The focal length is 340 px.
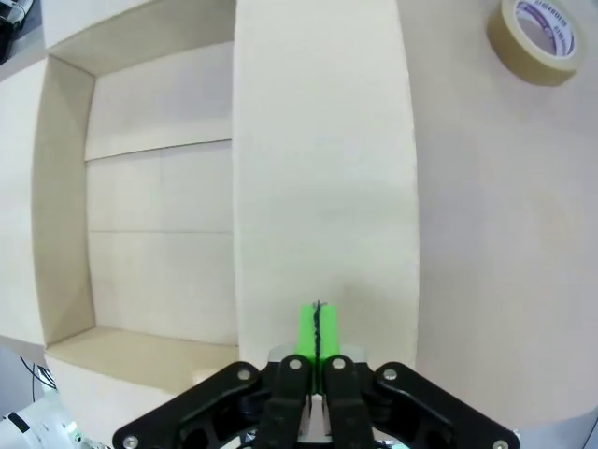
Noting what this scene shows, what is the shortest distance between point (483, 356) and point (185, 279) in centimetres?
33.7

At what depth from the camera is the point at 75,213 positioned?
1.162 feet

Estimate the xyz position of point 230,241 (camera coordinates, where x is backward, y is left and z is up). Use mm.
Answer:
(-344, 72, -9)

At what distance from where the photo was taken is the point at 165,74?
0.35 m

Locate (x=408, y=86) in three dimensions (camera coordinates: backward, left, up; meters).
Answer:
(-0.196, -0.072, 0.096)

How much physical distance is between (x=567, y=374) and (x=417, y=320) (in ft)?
0.91

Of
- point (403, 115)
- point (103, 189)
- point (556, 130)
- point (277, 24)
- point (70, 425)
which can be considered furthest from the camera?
point (70, 425)

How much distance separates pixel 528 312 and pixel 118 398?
16.89 inches

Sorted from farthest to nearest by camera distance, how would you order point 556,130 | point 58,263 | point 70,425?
point 70,425, point 58,263, point 556,130

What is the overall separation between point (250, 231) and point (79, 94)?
13.01 inches

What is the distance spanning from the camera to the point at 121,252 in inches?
14.56

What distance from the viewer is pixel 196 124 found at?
34.5cm

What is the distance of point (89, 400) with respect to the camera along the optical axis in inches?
10.88

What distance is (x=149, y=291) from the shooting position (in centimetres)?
36.4

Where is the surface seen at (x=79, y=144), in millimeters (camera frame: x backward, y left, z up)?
(-357, 285, 115)

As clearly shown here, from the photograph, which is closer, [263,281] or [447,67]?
[263,281]

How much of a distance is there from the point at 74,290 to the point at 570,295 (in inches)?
23.08

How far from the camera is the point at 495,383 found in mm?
298

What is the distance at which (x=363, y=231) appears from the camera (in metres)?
0.21

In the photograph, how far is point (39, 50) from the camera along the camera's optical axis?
0.40 m

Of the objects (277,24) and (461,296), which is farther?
(461,296)

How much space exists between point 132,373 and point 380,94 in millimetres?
317

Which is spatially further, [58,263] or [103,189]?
[103,189]
